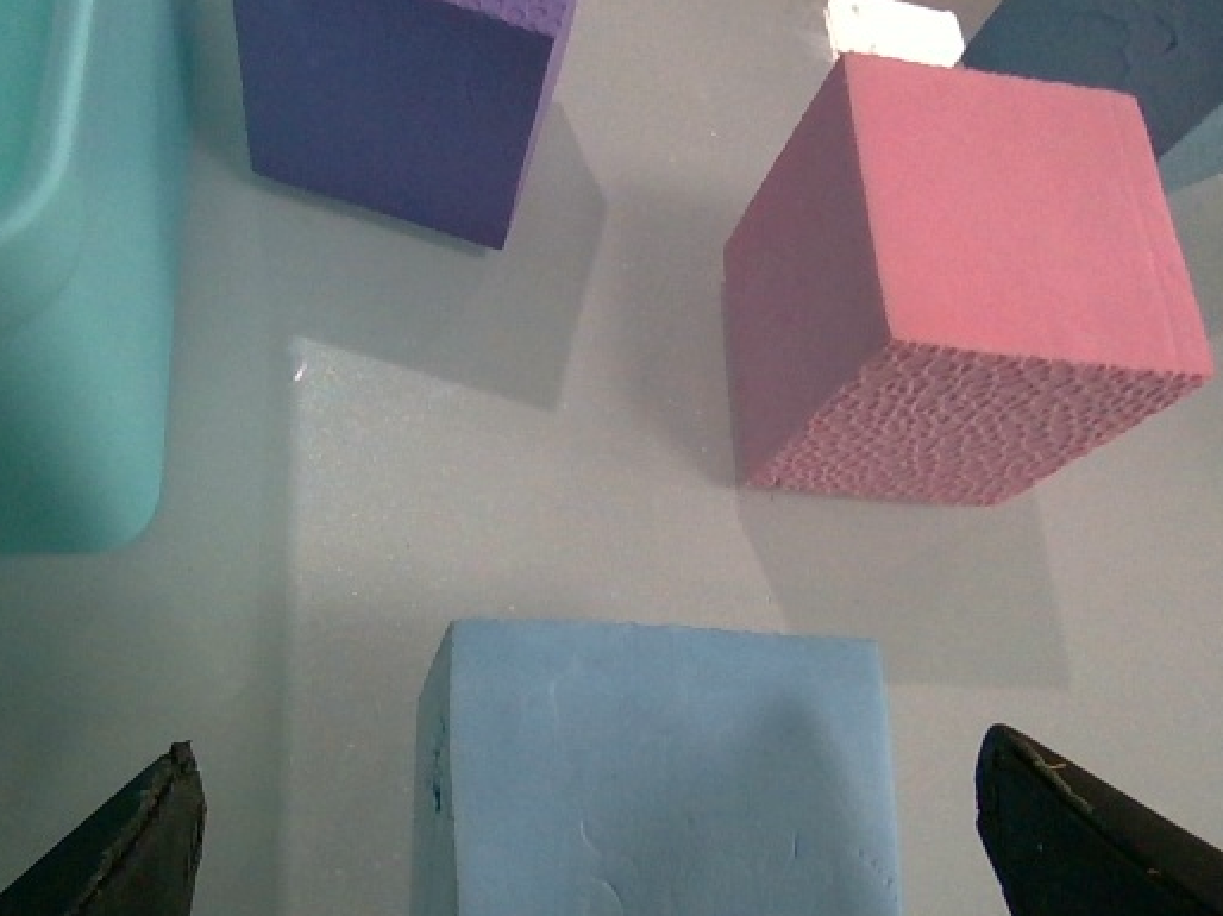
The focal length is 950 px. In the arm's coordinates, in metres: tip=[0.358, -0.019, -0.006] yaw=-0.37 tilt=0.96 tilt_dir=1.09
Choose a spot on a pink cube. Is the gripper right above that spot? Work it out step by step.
Pink cube: pixel (962, 303)
Where the gripper would land: (530, 763)
Error right in the picture ≈ 0.072 m
Error up in the picture ≈ 0.077 m
Picture right, in the arm's axes = (cos(yaw), sin(yaw)) = (cos(-0.37), sin(-0.37)) = (0.932, -0.362)
Picture up, in the arm's axes = (-sin(yaw), cos(yaw)) = (0.362, 0.932)
Move = error right · picture right + error up · picture up = 0.072 · (0.932, -0.362) + 0.077 · (0.362, 0.932) = (0.095, 0.046) m
New position = tip + move = (0.358, -0.019) + (0.095, 0.046) = (0.453, 0.027) m
Distance to move = √(0.095² + 0.046²) = 0.106 m
Lined up (within 0.02 m)? 0.106 ≥ 0.02, so no
